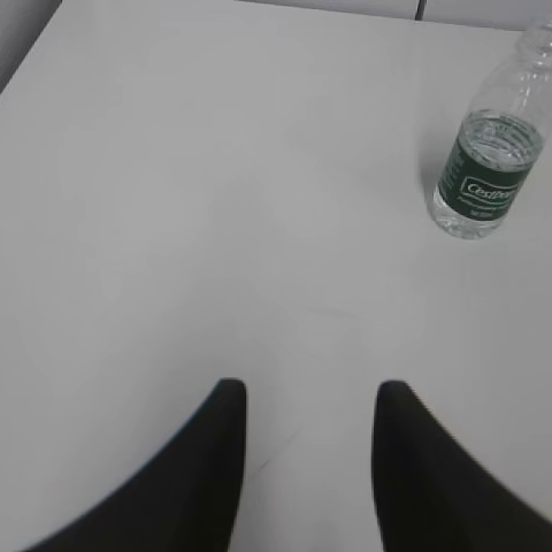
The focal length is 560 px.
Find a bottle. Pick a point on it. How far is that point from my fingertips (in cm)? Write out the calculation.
Where the fingertips would meet: at (316, 406), depth ≈ 12.0 cm
Bottle: at (506, 125), depth ≈ 38.3 cm
Forward = object depth - fingertip depth = 38.3 - 12.0 = 26.3 cm
Right of the fingertips ≈ 13.3 cm
Down from the fingertips ≈ -12.0 cm
Straight-line distance = √(forward² + right² + down²) = √(26.3² + 13.3² + (-12.0)²) = 31.8 cm
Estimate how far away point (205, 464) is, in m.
0.08
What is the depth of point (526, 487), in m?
0.34
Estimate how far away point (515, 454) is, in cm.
35.1
